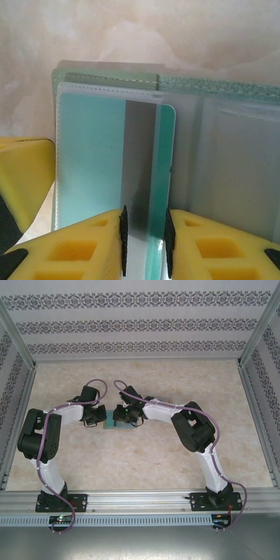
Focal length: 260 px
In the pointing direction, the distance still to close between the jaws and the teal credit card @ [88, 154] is 25mm.
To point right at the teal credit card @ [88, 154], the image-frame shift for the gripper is up.
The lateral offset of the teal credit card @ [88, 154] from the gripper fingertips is 25mm to the left.
